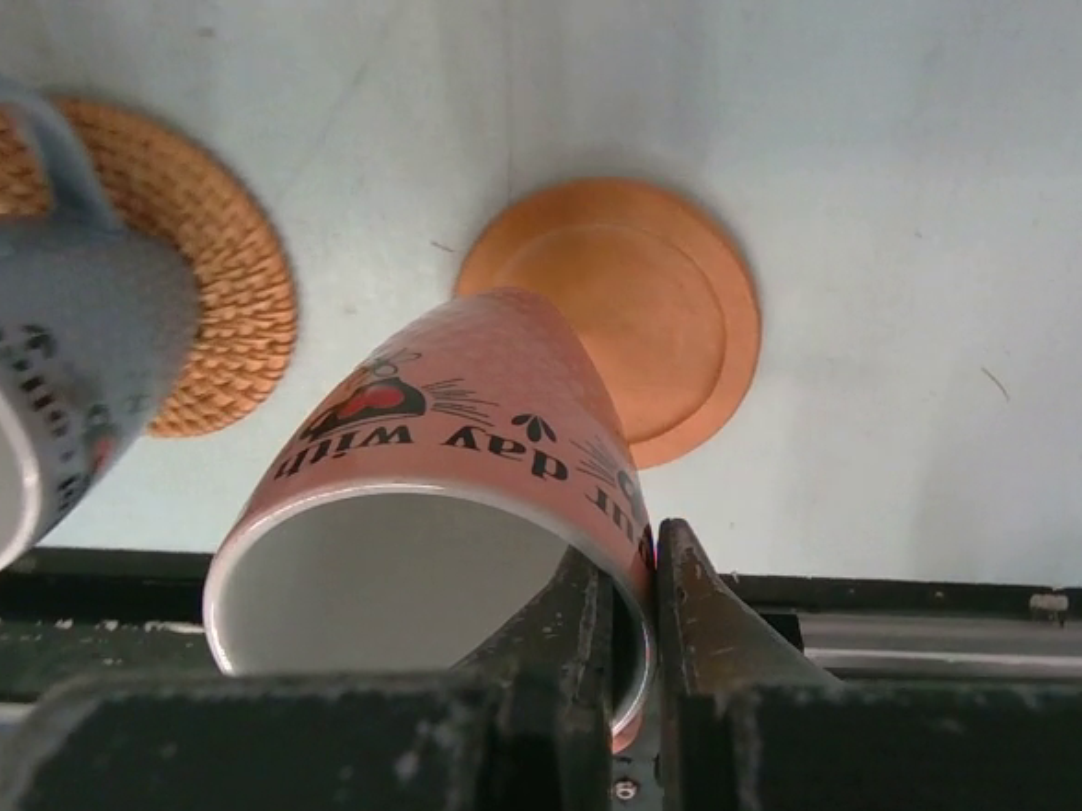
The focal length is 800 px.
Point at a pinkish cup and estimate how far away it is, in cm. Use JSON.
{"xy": [453, 473], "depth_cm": 10.7}
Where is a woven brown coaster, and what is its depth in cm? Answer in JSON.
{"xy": [177, 194], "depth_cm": 21.2}
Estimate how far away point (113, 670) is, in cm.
30.8
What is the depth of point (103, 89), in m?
0.204
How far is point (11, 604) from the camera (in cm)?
29.7
